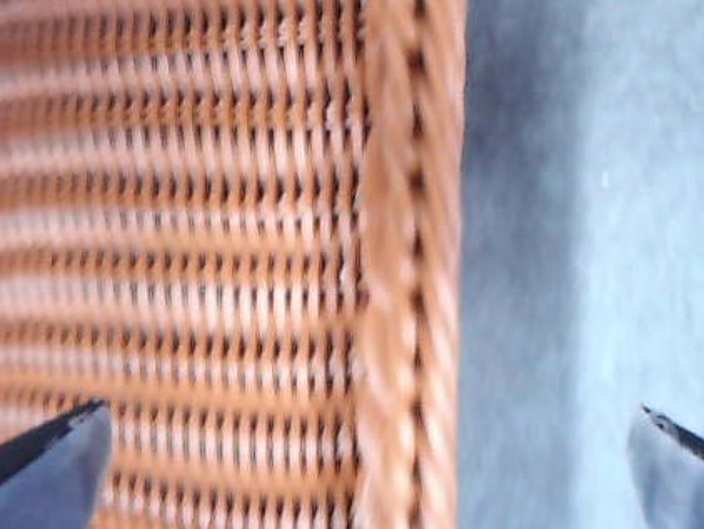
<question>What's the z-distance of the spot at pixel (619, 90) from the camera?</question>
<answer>About 179 millimeters.</answer>
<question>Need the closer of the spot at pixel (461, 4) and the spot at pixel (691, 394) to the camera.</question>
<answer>The spot at pixel (461, 4).</answer>
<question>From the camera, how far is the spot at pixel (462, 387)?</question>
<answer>About 201 millimeters.</answer>
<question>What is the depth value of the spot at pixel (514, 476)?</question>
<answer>About 200 millimeters.</answer>
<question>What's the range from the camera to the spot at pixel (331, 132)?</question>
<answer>About 195 millimeters.</answer>
